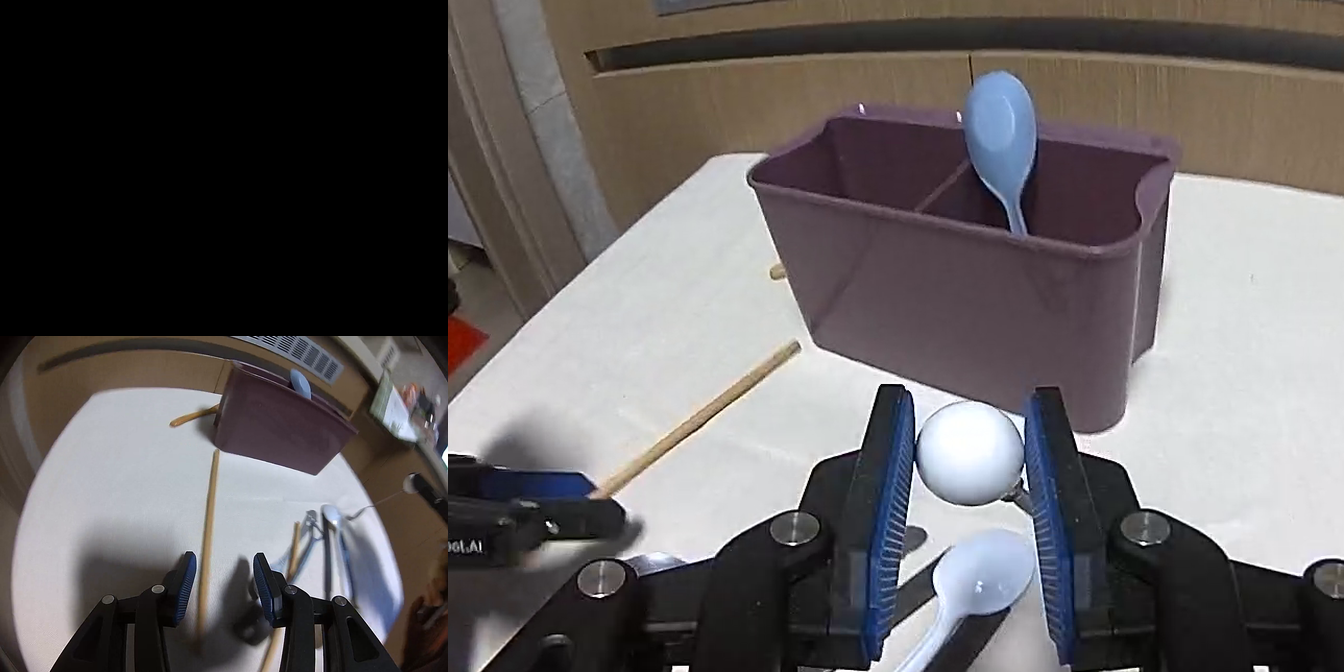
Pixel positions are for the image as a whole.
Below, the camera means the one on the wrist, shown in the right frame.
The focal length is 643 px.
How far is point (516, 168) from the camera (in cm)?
57.6
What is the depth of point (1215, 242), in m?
0.381
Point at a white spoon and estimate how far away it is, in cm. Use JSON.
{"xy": [964, 598], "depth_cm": 21.6}
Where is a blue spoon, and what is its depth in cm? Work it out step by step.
Position in the image: (1003, 150)
Edges: (969, 160), (1036, 148)
Size in the image = sqrt((1036 - 969)^2 + (160 - 148)^2) = 68 px
Physical size ≈ 3.1 cm
Distance from the camera = focal length * physical size / size in the image = 643 * 3.1 / 68 = 29.3 cm
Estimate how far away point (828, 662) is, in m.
0.064
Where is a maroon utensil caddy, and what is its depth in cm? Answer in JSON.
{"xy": [975, 274], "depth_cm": 24.9}
